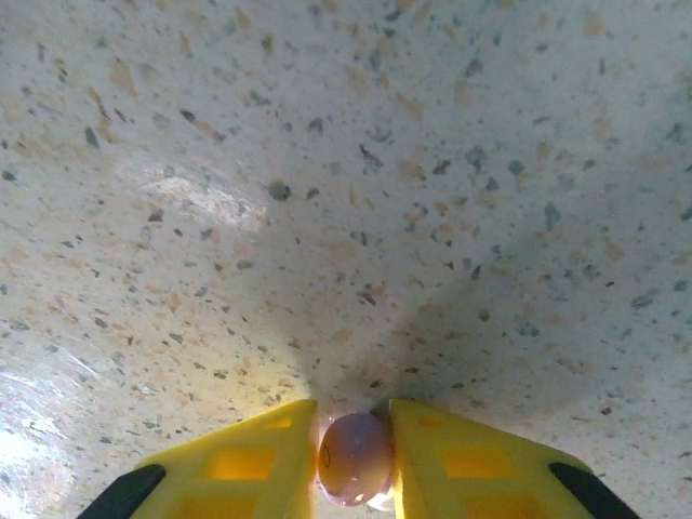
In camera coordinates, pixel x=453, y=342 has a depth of 79 mm.
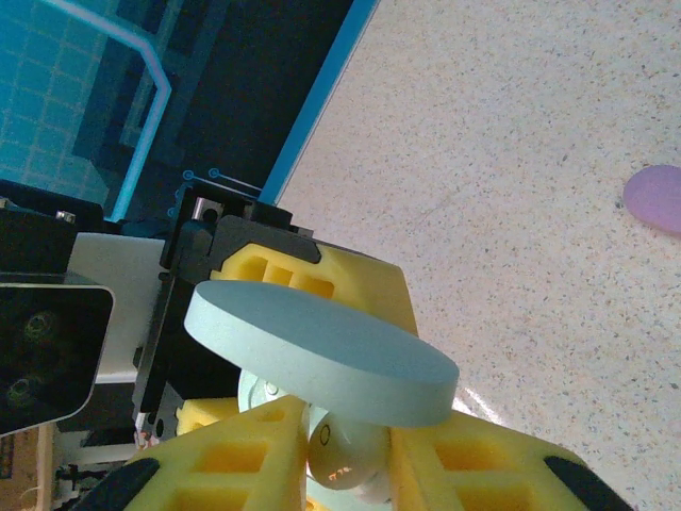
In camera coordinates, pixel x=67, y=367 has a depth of 119 mm.
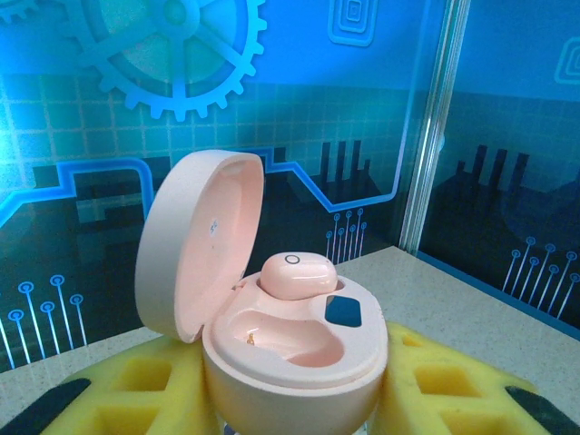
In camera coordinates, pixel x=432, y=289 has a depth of 771 mm.
